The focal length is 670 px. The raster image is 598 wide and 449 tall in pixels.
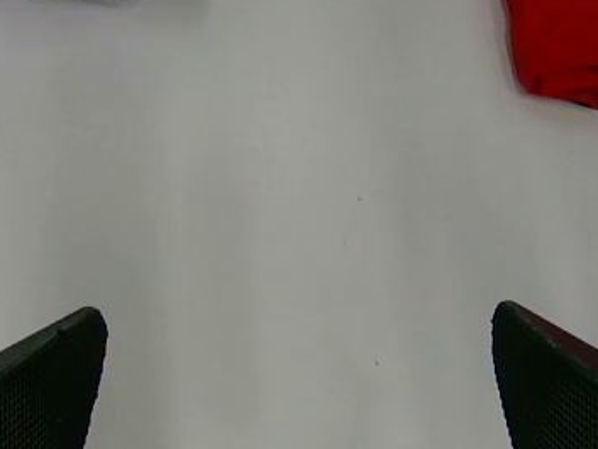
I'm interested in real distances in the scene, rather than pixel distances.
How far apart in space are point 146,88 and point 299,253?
0.560ft

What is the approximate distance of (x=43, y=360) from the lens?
4.46 inches

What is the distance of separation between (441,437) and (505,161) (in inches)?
10.96

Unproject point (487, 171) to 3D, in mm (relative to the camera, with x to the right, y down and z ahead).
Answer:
(181, -50, 641)

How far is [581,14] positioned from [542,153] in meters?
0.15

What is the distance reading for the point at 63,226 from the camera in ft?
1.47

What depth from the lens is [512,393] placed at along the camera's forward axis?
0.13 meters

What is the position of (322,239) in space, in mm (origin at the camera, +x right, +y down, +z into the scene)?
(19, 12, 536)

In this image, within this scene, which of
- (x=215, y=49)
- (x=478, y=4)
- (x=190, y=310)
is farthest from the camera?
(x=478, y=4)

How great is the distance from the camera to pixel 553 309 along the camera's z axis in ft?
2.08

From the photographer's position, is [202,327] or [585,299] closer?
[202,327]

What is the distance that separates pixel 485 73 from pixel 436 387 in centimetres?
32.5

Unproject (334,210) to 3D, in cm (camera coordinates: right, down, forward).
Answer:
(2.9, -1.1, 54.9)

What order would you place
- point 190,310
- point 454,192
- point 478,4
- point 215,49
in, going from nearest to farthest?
point 190,310 → point 215,49 → point 454,192 → point 478,4

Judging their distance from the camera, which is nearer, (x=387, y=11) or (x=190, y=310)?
(x=190, y=310)

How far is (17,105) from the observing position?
455 millimetres

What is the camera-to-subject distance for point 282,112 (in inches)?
21.72

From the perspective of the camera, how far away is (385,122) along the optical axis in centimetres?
59.9

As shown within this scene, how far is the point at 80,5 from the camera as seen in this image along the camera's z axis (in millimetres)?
494

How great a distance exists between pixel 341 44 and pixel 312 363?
0.29m

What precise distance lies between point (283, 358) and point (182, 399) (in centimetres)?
8.3

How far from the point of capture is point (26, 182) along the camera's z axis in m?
0.44

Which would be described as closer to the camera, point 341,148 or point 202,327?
point 202,327
